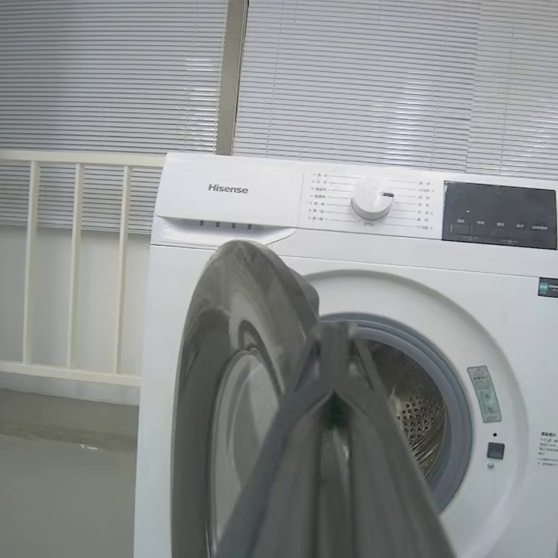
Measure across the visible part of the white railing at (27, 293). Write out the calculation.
Real size ≈ 69.1 cm
Edges: (25, 374), (32, 151)
Apparent size = sqrt((32 - 25)^2 + (374 - 151)^2) = 223 px
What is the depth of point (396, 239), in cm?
50.3
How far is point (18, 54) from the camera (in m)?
1.220
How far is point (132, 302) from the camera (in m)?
1.153
